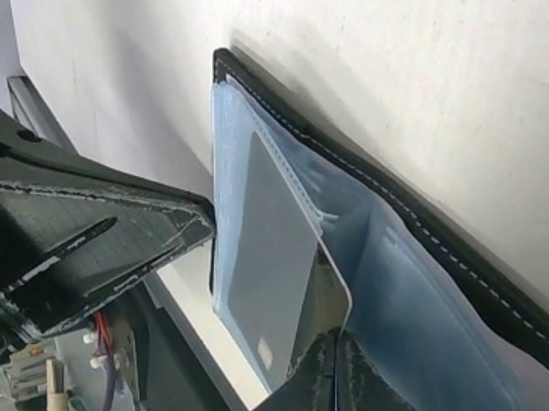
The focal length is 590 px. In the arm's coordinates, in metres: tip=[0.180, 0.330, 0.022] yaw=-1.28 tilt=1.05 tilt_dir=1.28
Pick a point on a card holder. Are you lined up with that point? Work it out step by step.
Card holder: pixel (464, 346)
Going straight down, the gripper lands at: (384, 328)
Gap right in the picture ≈ 0.037 m
Gap up in the picture ≈ 0.014 m, after correcting for the viewing angle (in raw pixels, the point is below the landing spot)
Picture right, in the arm's axes = (cos(yaw), sin(yaw)) = (cos(-1.28), sin(-1.28)) = (0.287, -0.958)
Picture up, in the arm's axes = (-sin(yaw), cos(yaw)) = (0.958, 0.287)
Move = gap right · picture right + gap up · picture up = 0.037 · (0.287, -0.958) + 0.014 · (0.958, 0.287) = (0.024, -0.031) m
Target = tip + move = (0.180, 0.330) + (0.024, -0.031) = (0.204, 0.299) m
Length of the move = √(0.024² + (-0.031)²) = 0.039 m
Lined up (within 0.02 m)? 0.039 ≥ 0.02, so no
